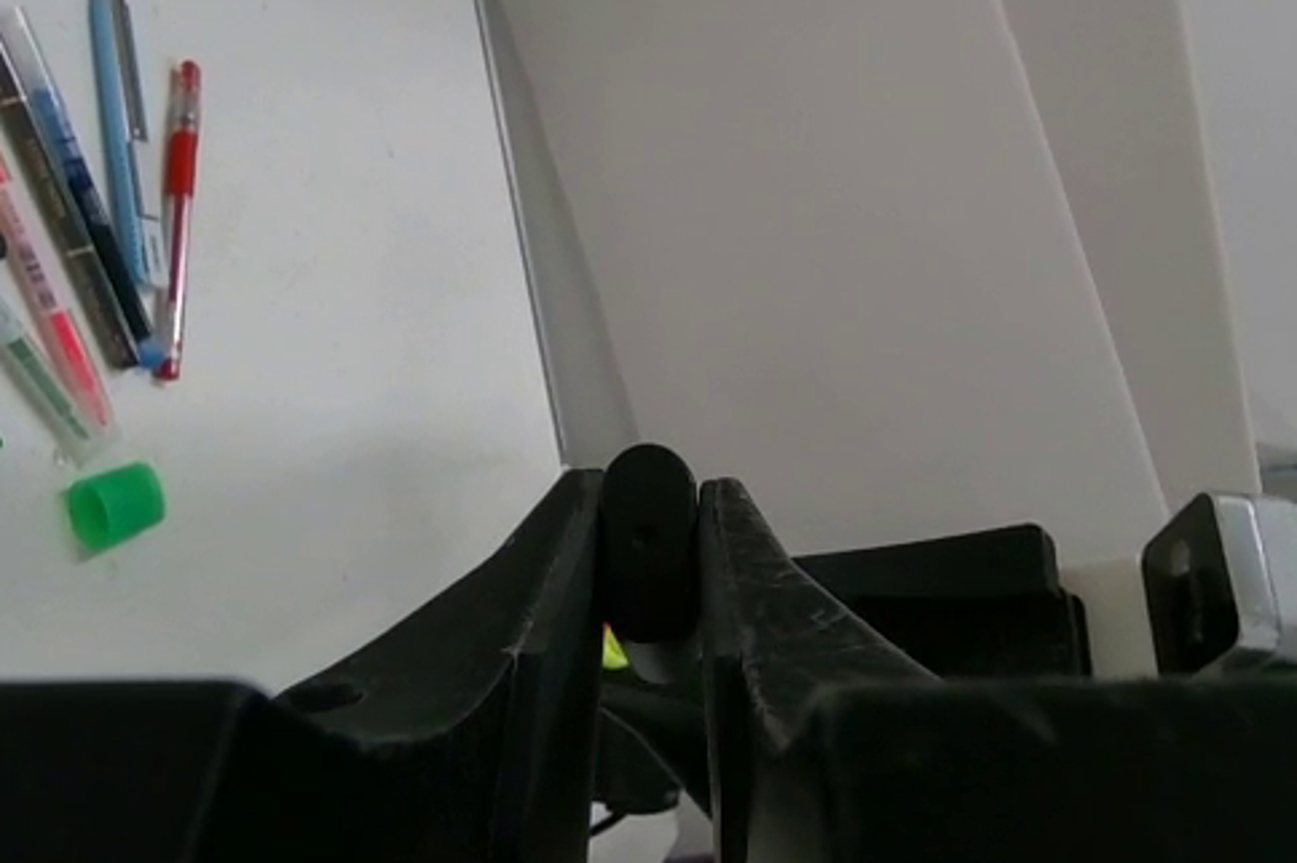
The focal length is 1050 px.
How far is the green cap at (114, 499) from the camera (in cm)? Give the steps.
Physical span ~ 2.6 cm
Edges: (106, 473), (128, 540)
Span in pixels = sqrt((128 - 106)**2 + (540 - 473)**2) = 71 px
Distance = focal length * physical span / span in pixels = 1050 * 2.6 / 71 = 38.5 cm
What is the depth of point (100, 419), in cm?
39.2
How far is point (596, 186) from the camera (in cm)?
90.6
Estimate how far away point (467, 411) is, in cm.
69.6
